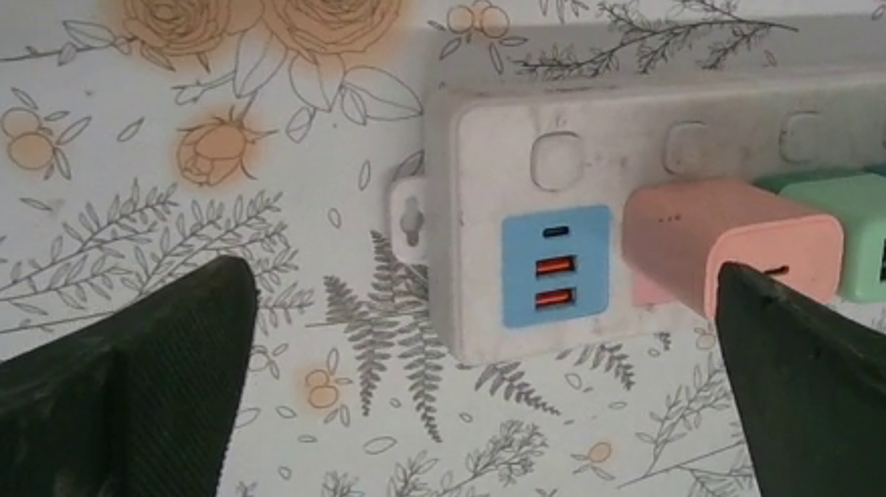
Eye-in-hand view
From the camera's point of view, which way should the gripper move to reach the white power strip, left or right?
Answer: right
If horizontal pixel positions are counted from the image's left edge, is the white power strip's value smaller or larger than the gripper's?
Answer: larger
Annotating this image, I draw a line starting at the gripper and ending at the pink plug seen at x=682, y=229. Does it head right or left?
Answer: right
